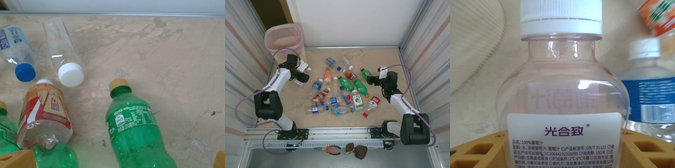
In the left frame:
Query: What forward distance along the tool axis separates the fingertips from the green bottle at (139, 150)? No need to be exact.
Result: About 7 centimetres
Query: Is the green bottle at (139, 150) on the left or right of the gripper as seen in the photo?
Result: Right
